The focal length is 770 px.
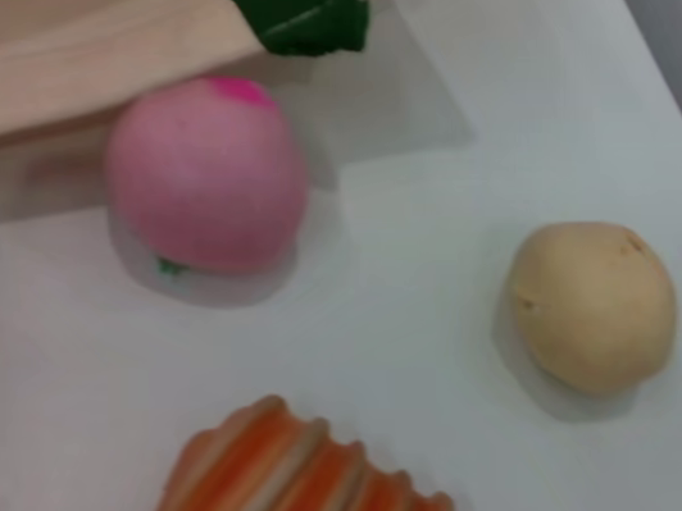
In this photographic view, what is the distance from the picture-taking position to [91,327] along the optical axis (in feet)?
0.800

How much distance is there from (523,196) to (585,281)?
0.075 meters

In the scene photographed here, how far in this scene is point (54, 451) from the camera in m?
0.224

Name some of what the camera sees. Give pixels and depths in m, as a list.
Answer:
- pink ball (205,190): 0.222 m

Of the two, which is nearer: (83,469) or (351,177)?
(83,469)

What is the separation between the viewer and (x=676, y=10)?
415mm

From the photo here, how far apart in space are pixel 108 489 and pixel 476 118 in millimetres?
206

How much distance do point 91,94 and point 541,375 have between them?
17.7 cm

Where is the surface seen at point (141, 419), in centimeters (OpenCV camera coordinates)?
(-5.9, 4.9, 23.4)

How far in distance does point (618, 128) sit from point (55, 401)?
0.854 feet

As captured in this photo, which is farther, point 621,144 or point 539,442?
point 621,144

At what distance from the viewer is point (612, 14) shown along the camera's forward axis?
38.9cm

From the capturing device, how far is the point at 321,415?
24.8cm

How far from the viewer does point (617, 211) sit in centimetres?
32.5

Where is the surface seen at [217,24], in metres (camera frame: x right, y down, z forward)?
(-0.038, -0.072, 0.244)

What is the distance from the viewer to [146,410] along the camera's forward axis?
0.235 m

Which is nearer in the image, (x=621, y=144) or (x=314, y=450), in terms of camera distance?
(x=314, y=450)

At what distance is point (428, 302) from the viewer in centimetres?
27.9
